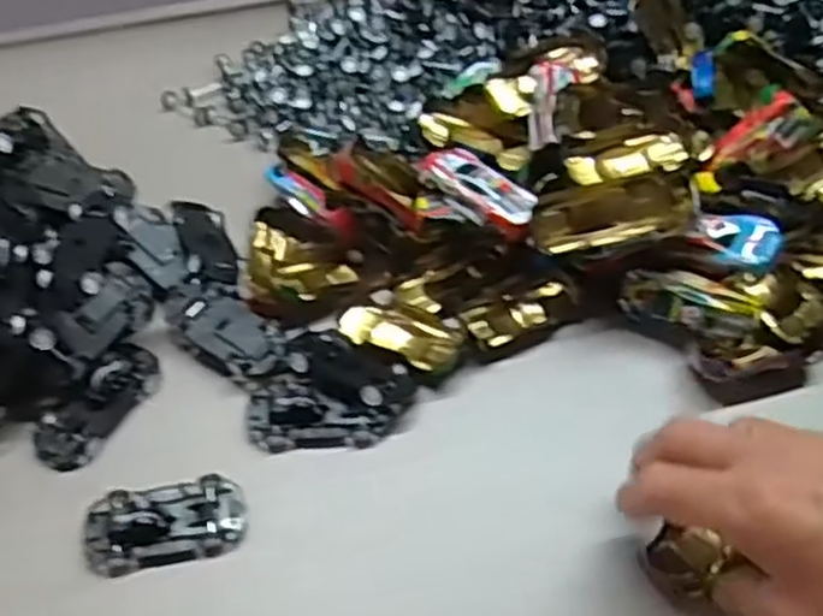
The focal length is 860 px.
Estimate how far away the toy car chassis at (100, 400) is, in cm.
39.4
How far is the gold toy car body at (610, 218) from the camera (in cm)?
40.9
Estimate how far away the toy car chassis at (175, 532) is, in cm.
35.9
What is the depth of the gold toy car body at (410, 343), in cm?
41.8
